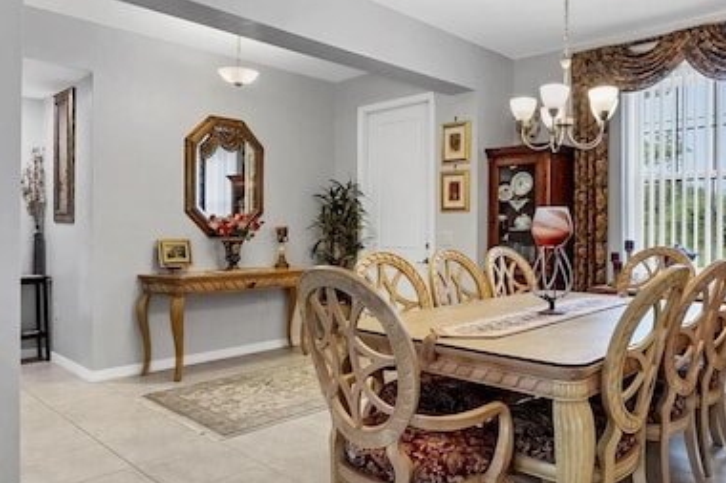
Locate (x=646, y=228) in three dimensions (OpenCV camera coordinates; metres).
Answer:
(2.19, -0.11, 4.47)

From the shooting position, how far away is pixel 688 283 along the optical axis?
6.67 ft

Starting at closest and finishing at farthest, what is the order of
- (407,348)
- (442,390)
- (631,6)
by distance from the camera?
(407,348) → (442,390) → (631,6)

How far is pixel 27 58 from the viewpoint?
4203 mm

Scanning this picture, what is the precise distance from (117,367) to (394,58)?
10.3 ft

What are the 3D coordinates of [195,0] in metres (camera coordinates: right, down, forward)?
(-0.85, -1.23, 3.04)

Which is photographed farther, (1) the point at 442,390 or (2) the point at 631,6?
(2) the point at 631,6

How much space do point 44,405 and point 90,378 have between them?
1.91ft

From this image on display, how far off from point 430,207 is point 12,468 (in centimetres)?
366

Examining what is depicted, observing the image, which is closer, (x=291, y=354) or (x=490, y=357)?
(x=490, y=357)

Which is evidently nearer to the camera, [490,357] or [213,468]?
[490,357]

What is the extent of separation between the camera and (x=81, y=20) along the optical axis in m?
4.41

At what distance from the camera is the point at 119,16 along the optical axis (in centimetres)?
432

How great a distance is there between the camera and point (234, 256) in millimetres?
5229

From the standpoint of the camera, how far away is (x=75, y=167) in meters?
4.79

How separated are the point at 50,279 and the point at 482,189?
150 inches

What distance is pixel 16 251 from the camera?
257cm

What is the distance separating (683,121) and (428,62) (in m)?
1.93

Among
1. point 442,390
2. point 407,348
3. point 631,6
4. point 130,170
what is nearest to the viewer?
point 407,348

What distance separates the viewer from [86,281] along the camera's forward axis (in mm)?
4652

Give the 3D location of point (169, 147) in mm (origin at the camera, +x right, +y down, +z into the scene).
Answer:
(-1586, -776, 4963)

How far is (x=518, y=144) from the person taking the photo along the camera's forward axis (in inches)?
194

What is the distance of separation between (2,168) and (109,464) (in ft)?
4.97
